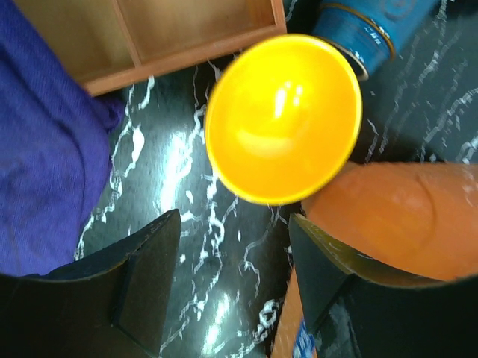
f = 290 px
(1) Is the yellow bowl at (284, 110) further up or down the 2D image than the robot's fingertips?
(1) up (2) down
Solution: 1
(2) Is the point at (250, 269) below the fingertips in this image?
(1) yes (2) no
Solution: 1
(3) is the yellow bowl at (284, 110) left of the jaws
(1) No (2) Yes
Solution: 1
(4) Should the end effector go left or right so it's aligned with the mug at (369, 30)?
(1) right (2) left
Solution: 1
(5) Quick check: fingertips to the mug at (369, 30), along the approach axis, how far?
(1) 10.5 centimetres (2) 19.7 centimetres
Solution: 1
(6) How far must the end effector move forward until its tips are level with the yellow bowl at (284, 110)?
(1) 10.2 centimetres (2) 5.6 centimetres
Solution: 1
